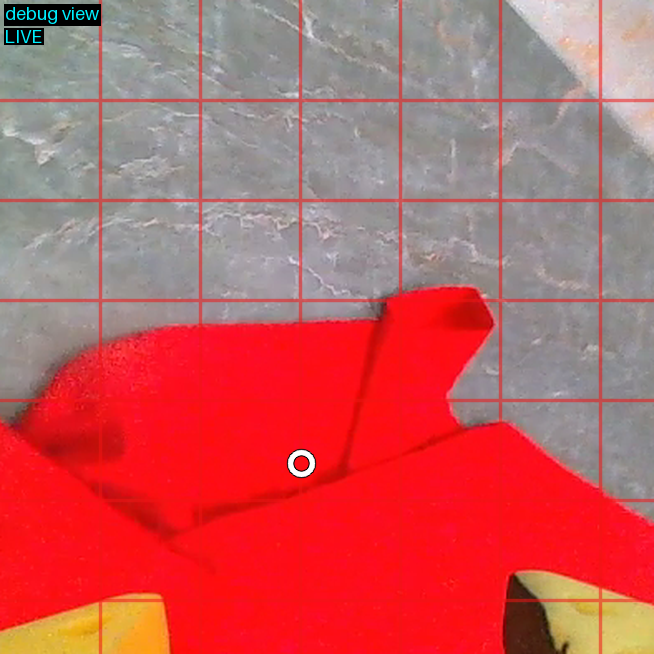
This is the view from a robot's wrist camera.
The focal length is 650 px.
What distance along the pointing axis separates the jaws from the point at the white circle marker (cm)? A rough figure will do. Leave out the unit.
18
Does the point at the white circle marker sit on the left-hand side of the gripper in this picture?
Yes
